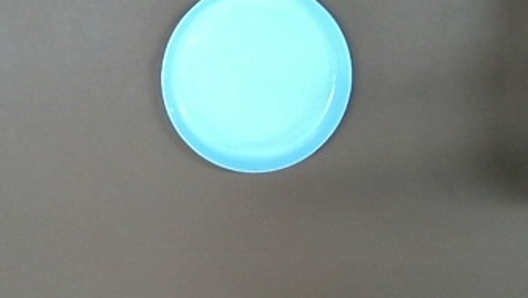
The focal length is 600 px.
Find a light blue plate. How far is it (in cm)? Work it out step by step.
Pixel: (257, 64)
Edge pixels: (189, 144), (325, 8)
Size in pixels = sqrt((325 - 189)**2 + (144 - 8)**2) = 192 px
Physical size ~ 18.7 cm
Distance = focal length * physical size / size in pixels = 600 * 18.7 / 192 = 58.4 cm
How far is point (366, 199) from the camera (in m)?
0.625
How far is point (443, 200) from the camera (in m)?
0.620
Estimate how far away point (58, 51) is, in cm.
61.2
